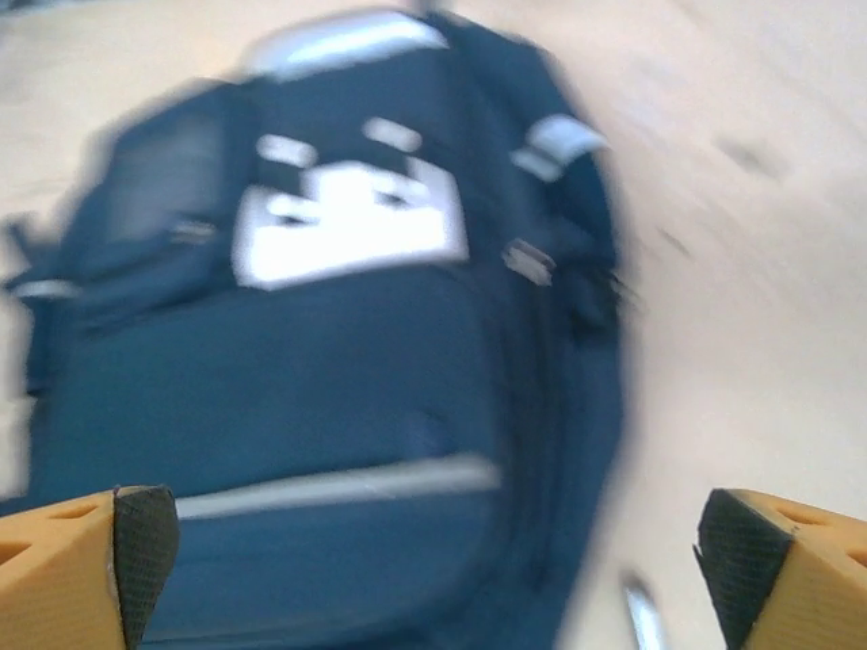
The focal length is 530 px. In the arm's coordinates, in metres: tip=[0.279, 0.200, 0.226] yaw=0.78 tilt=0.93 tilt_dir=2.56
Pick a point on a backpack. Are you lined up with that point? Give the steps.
Backpack: at (320, 304)
Going straight down, the gripper lands at: (536, 555)
Error right in the image ≈ -0.091 m
Error up in the image ≈ 0.114 m
Image right, in the arm's axes = (cos(yaw), sin(yaw)) = (cos(0.78), sin(0.78)) = (0.711, 0.703)
Image up, in the arm's axes = (-sin(yaw), cos(yaw)) = (-0.703, 0.711)
Move = error right * image right + error up * image up = -0.091 * (0.711, 0.703) + 0.114 * (-0.703, 0.711) = (-0.145, 0.017) m
Target = tip + move = (0.279, 0.200) + (-0.145, 0.017) = (0.134, 0.217) m
Distance to move = sqrt((-0.145)^2 + 0.017^2) = 0.146 m
Lined up (within 0.02 m)? 0.146 >= 0.02, so no
